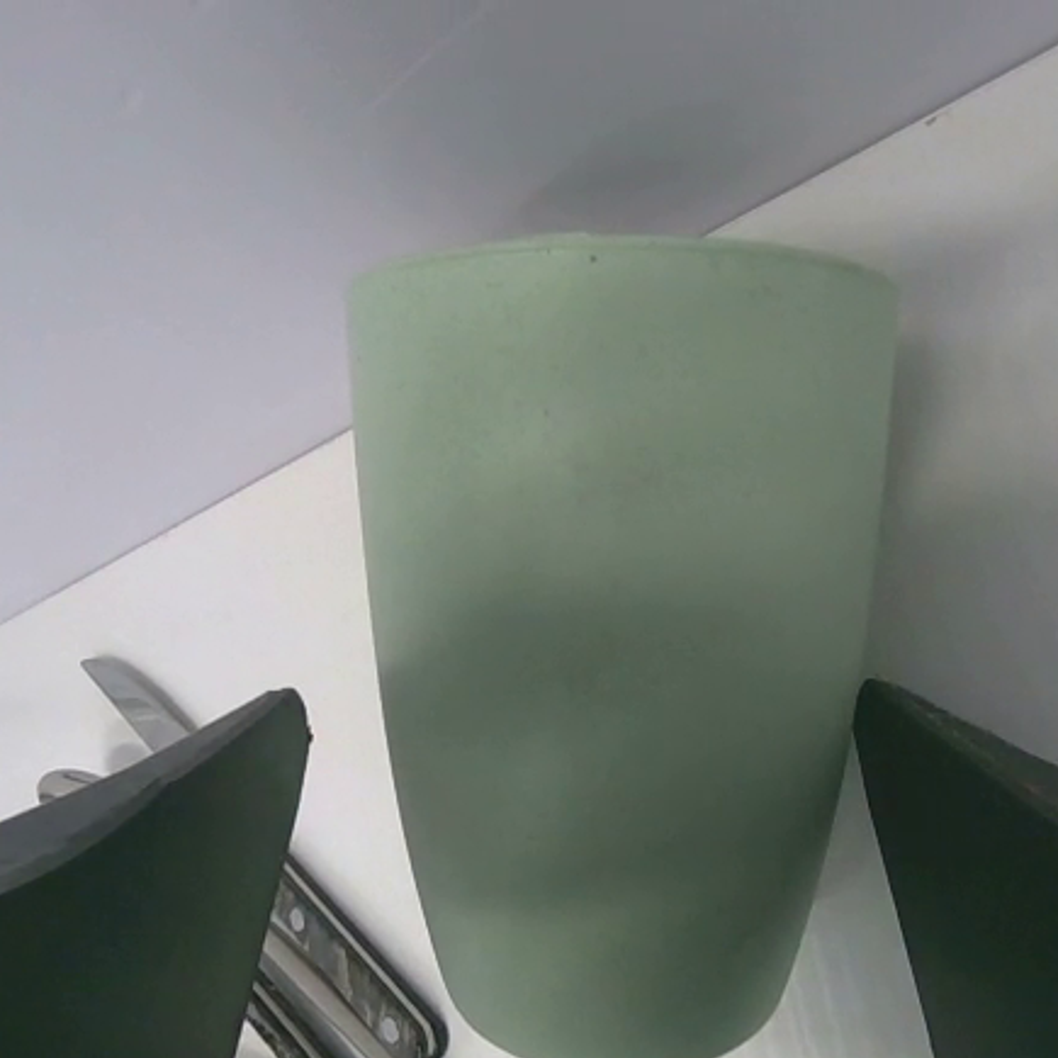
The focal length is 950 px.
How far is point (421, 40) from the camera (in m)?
0.125
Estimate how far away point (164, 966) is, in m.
0.099
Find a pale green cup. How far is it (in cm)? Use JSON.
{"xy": [623, 657], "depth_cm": 10.8}
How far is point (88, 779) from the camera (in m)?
0.329
